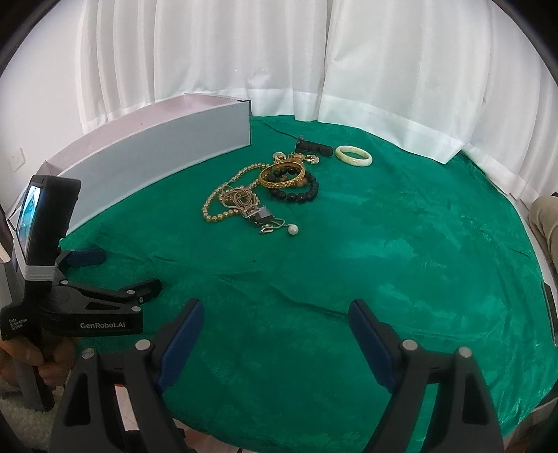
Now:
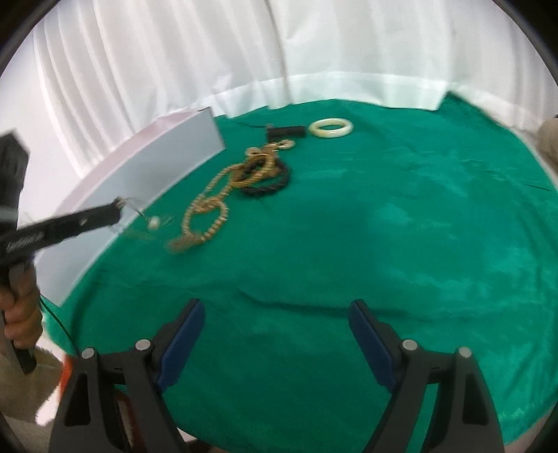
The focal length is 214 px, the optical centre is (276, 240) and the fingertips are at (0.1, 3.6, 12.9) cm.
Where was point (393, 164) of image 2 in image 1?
[406, 205]
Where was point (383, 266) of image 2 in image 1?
[390, 289]
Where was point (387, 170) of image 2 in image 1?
[399, 209]
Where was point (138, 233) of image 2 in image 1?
[149, 204]
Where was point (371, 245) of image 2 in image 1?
[383, 270]
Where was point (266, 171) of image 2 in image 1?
[296, 180]
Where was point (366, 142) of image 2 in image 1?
[383, 178]
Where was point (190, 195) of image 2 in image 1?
[213, 181]
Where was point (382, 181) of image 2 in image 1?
[395, 217]
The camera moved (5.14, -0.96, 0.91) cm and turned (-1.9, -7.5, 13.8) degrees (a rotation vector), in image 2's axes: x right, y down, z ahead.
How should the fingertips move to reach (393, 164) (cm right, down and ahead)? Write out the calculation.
Match in image 1: (406, 205)
Lens distortion: too large to triangulate
Depth ~ 22.1 cm
Right of the camera ~ 14.4 cm
Down from the camera ~ -9.3 cm
Offset = (right, down, depth) - fingertips = (14.4, -9.3, 22.1) - (0.1, 3.6, 12.9) = (14.3, -12.9, 9.2) cm
Between the fingers? no
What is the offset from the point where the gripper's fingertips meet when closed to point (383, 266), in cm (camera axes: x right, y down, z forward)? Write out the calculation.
Match in image 1: (390, 289)
Lens distortion: too large to triangulate
Depth ~ 14.5 cm
Right of the camera ~ 8.0 cm
Down from the camera ~ 1.9 cm
Offset = (right, down, depth) - fingertips = (8.0, 1.9, 14.5) - (0.1, 3.6, 12.9) = (7.9, -1.7, 1.6) cm
Between the fingers? no
